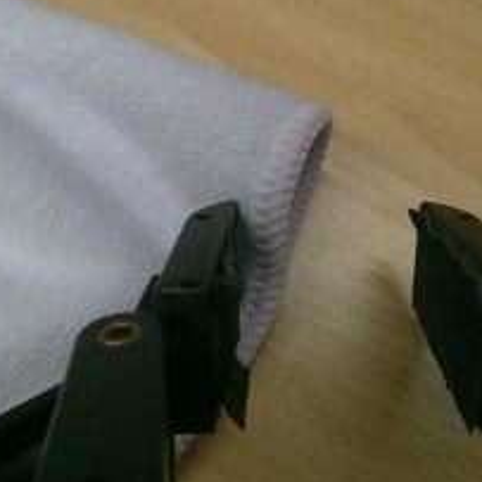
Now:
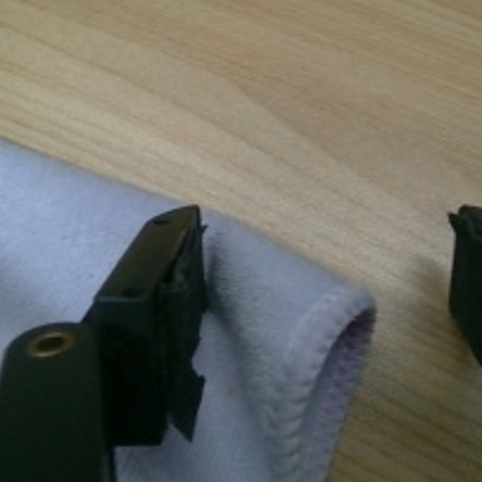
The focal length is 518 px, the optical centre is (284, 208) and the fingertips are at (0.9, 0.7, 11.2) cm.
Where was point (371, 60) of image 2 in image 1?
[316, 15]
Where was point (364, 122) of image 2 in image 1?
[308, 70]
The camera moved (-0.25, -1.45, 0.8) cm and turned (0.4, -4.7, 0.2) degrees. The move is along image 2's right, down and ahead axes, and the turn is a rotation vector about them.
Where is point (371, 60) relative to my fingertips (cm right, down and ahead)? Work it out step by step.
Same point in image 1: (316, 15)
Lens distortion: small
With the camera's turn undone = (316, 15) rotated by (-0.4, 4.7, -0.2) degrees = (358, 17)
Parallax in y = 17 − 60 = -43 px
Pixels from centre = 17 − 208 = -191 px
Depth = (focal length × move down − pixels from centre × move ahead) ÷ parallax = (518 × (-1.45) − (-191) × 0.8) ÷ (-43) = (-751.1 − (-152.8)) ÷ (-43) = -598.3 ÷ (-43) = 13.9 cm
Right of the camera = (x − centre x) × depth ÷ focal length = (371 − 284) × 13.9 ÷ 518 = 2.3 cm
Down from the camera = (y − centre y) × depth ÷ focal length = (60 − 208) × 13.9 ÷ 518 = -4.0 cm
Offset = (right, down, depth) − fingertips = (2.3, -4.0, 13.9) − (0.9, 0.7, 11.2) = (1.4, -4.7, 2.7) cm
Between the fingers? no
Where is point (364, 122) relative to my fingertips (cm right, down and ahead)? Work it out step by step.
Same point in image 1: (308, 70)
Lens distortion: small
With the camera's turn undone = (308, 70) rotated by (-0.4, 4.7, -0.2) degrees = (350, 73)
Parallax in y = 73 − 122 = -49 px
Pixels from centre = 73 − 208 = -135 px
Depth = (focal length × move down − pixels from centre × move ahead) ÷ parallax = (518 × (-1.45) − (-135) × 0.8) ÷ (-49) = (-751.1 − (-108)) ÷ (-49) = -643.1 ÷ (-49) = 13.1 cm
Right of the camera = (x − centre x) × depth ÷ focal length = (364 − 284) × 13.1 ÷ 518 = 2.0 cm
Down from the camera = (y − centre y) × depth ÷ focal length = (122 − 208) × 13.1 ÷ 518 = -2.2 cm
Offset = (right, down, depth) − fingertips = (2.0, -2.2, 13.1) − (0.9, 0.7, 11.2) = (1.1, -2.9, 1.9) cm
Between the fingers? no
